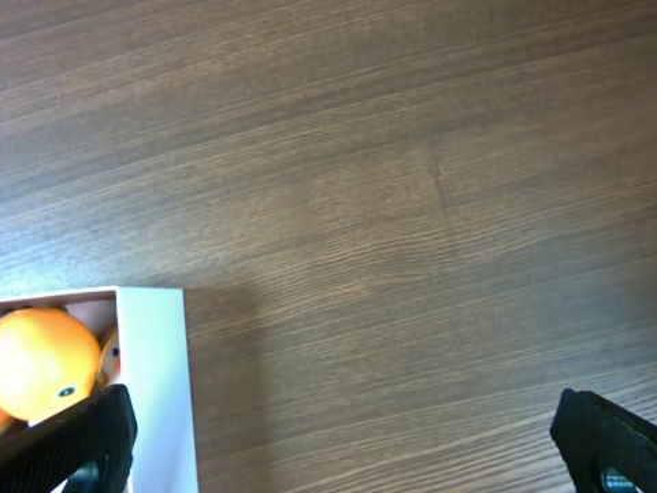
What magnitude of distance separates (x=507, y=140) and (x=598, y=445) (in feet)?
0.989

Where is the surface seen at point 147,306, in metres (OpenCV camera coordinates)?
(-0.112, 0.037, 0.284)

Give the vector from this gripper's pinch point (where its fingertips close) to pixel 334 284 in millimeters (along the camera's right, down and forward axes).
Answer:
(-1, -6, 241)

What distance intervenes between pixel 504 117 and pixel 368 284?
17.0 cm

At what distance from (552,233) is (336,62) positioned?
0.218 m

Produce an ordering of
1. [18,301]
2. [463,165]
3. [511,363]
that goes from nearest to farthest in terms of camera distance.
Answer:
1. [18,301]
2. [511,363]
3. [463,165]

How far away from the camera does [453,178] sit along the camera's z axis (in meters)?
0.339

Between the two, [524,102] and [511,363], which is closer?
[511,363]

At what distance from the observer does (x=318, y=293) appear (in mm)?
336

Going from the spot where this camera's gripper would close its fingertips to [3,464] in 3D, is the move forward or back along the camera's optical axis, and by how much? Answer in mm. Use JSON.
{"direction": "back", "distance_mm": 31}

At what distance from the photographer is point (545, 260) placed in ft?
1.069

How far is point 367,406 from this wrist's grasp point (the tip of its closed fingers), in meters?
0.244

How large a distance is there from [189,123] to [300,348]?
0.648ft

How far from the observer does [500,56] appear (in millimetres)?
349

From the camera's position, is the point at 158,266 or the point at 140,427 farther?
the point at 158,266

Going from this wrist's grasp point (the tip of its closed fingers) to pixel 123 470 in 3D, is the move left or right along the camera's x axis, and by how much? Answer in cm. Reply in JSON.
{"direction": "left", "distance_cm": 4.8}

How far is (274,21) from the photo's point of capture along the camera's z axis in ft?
1.204

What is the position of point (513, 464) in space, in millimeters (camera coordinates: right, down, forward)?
(133, 157, 309)

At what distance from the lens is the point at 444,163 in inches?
13.44

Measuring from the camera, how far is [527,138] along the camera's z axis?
0.338 m

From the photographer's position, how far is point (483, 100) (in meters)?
0.345

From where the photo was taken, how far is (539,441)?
0.310 m

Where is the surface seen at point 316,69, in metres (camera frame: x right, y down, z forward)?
(-0.009, -0.143, 0.359)

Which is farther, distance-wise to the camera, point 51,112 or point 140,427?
point 51,112

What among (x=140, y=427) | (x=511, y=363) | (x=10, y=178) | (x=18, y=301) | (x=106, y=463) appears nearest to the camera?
(x=106, y=463)

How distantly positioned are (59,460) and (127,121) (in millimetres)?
343

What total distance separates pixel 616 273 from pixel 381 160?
198 millimetres
